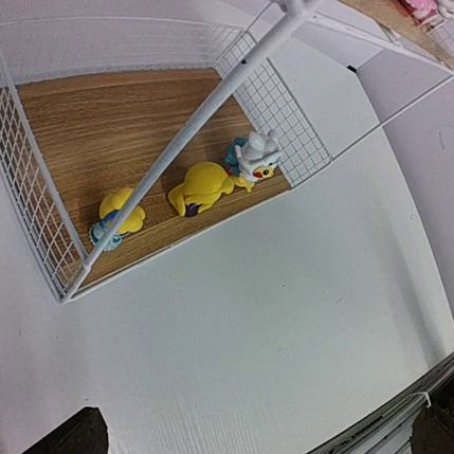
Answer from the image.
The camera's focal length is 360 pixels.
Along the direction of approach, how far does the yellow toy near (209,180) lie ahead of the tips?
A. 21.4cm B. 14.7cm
A. 21.4cm
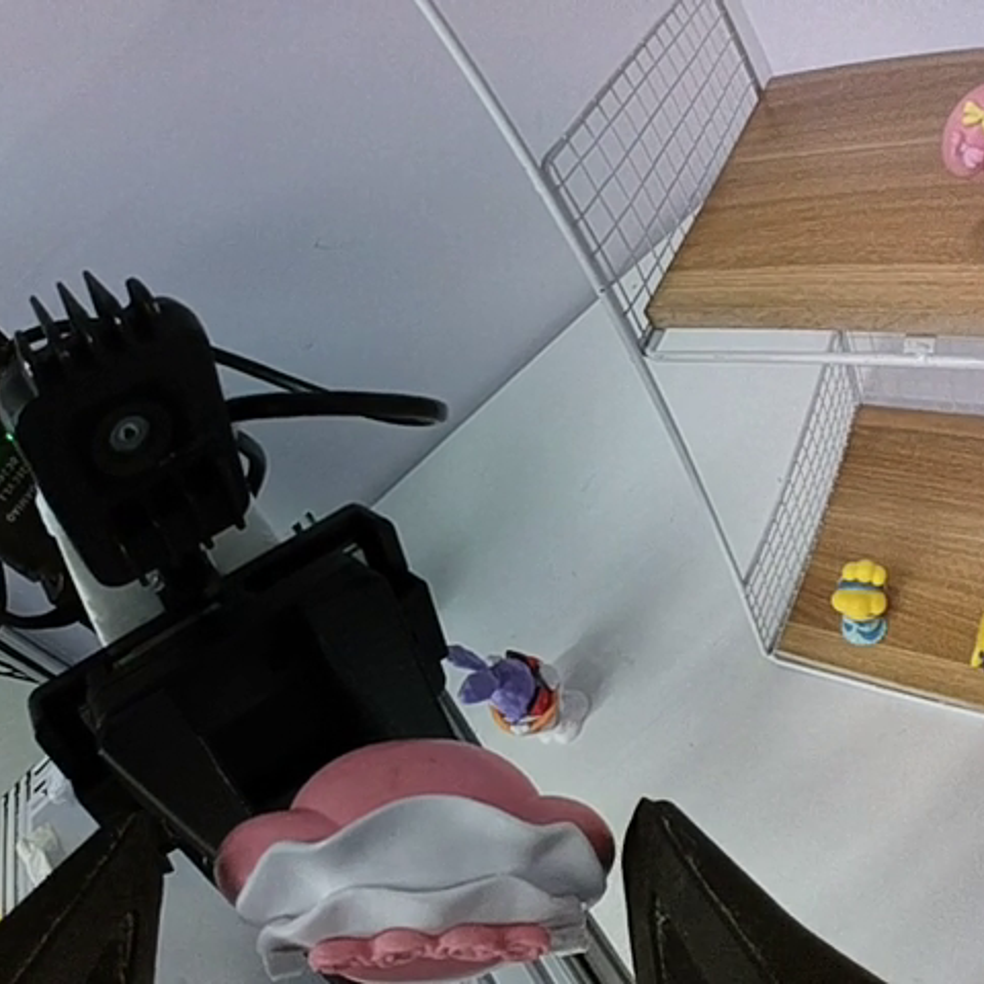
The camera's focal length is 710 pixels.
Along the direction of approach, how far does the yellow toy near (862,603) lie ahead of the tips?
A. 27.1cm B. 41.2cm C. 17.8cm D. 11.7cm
C. 17.8cm
